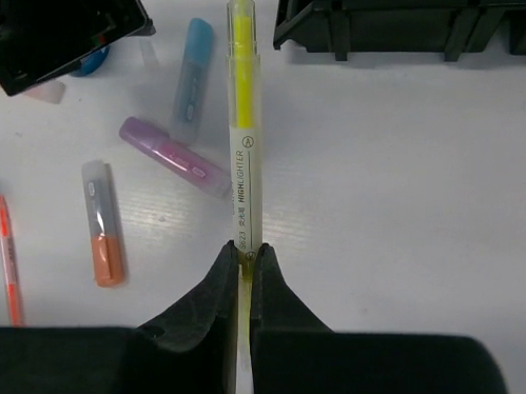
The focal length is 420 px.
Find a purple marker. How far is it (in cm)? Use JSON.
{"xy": [144, 136], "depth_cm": 37.4}
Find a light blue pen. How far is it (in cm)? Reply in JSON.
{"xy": [184, 126], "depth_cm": 37.4}
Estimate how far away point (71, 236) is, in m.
0.39
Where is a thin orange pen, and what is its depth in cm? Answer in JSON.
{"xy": [11, 278], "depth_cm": 39.4}
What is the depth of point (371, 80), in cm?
35.3
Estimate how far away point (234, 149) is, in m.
0.12
